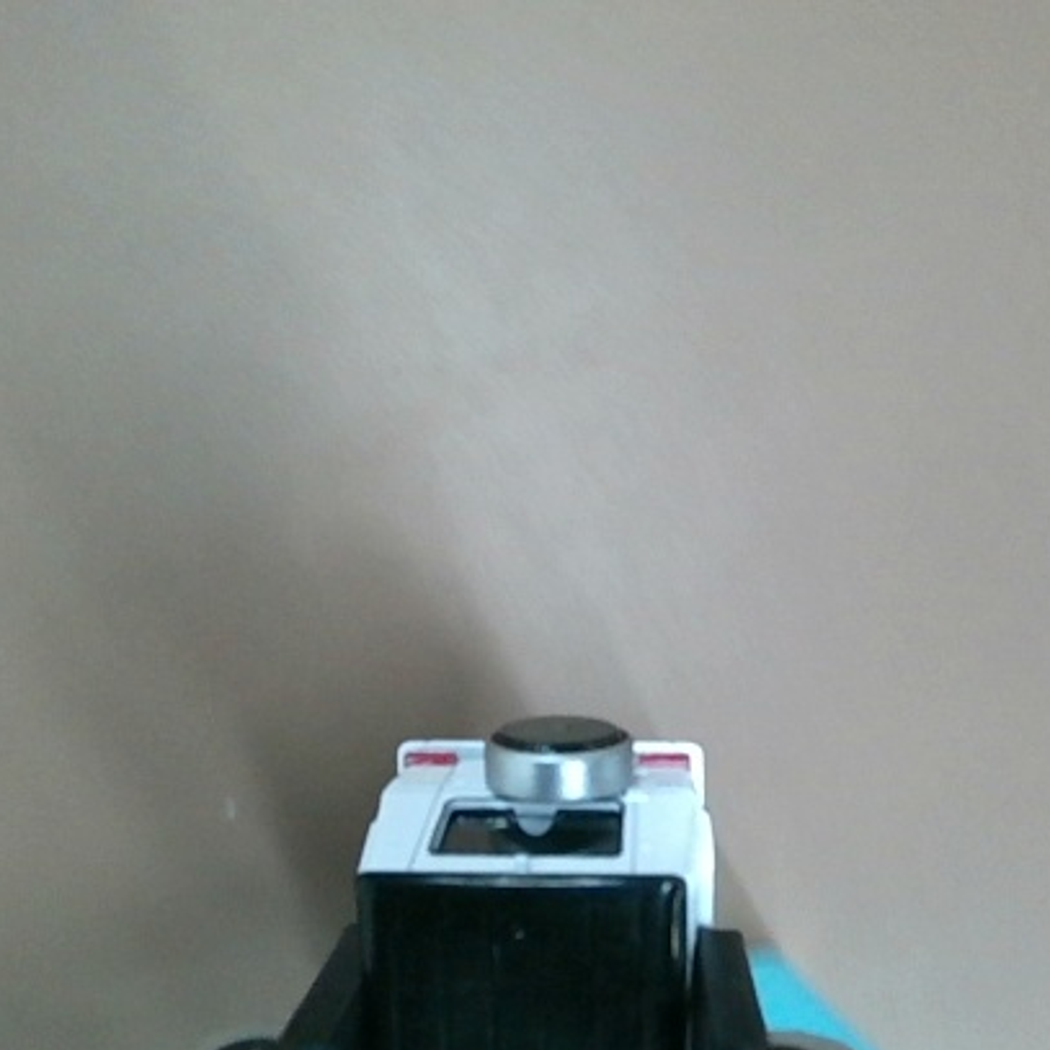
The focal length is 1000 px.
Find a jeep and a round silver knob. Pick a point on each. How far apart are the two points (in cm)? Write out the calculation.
Jeep: pixel (527, 997), depth ≈ 13.6 cm
Round silver knob: pixel (561, 757), depth ≈ 15.1 cm
Difference in the image plane ≈ 3.1 cm
Depth difference = 15.1 - 13.6 = 1.5 cm
Total distance = sqrt(difference in the image plane^2 + depth difference^2) = sqrt(3.1^2 + 1.5^2) = 3.4 cm
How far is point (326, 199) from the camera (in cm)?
27.9
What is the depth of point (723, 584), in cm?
31.7
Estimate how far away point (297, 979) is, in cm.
31.1
